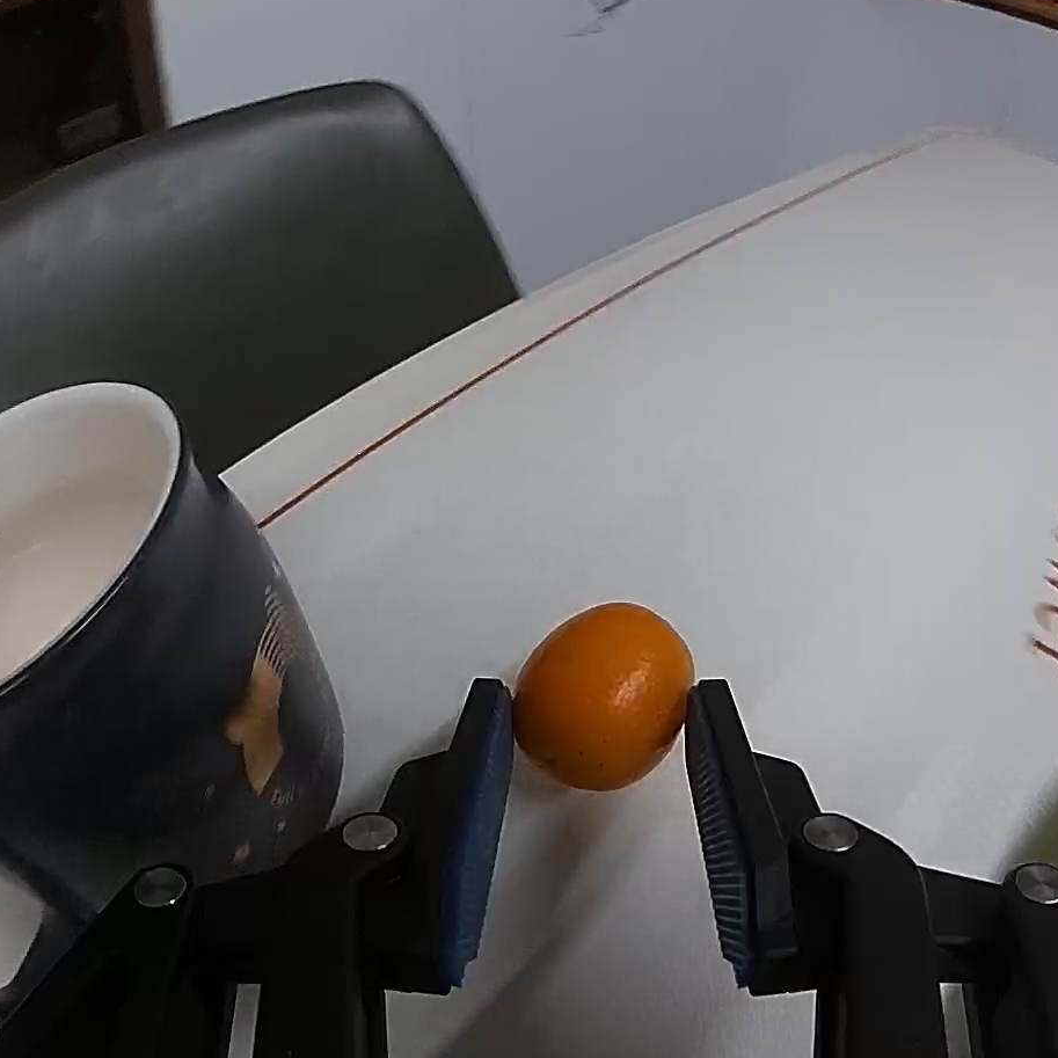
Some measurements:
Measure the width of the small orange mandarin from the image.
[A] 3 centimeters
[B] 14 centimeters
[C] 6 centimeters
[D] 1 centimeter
[A] 3 centimeters

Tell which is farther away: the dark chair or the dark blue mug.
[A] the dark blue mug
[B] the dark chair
[B] the dark chair

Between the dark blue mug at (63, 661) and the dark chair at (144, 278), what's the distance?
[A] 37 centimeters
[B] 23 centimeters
[B] 23 centimeters

